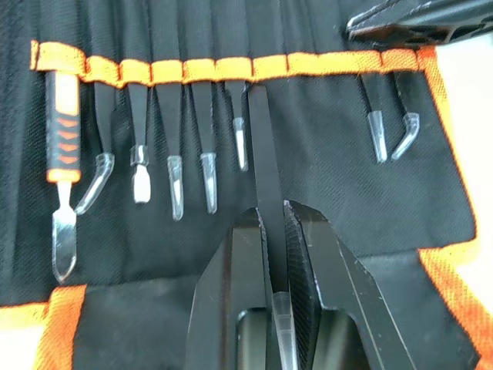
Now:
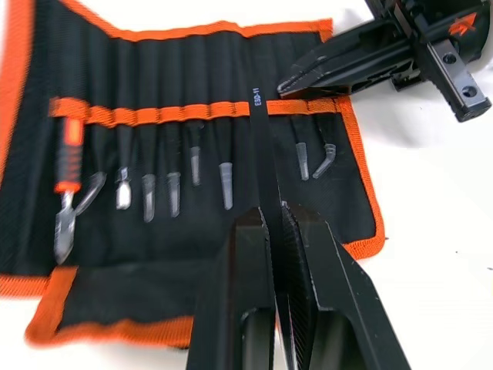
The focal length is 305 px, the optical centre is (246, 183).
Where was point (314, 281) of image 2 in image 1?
on the gripper
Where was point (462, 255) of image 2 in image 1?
out of view
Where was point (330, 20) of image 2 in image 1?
out of view
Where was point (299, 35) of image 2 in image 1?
out of view
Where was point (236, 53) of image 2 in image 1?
out of view
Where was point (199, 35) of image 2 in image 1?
out of view
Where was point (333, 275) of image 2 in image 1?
on the gripper
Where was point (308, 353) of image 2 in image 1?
on the gripper
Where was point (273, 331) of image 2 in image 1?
on the gripper
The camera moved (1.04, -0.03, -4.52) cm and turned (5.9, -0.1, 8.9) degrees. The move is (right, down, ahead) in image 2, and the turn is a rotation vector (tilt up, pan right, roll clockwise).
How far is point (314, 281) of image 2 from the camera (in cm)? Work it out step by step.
Match in image 1: it moves with the camera, so can't triangulate
Estimated depth ≈ 6.1 cm
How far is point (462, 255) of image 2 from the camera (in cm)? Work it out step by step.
Match in image 1: out of view, so can't triangulate
Estimated depth ≈ 17.2 cm
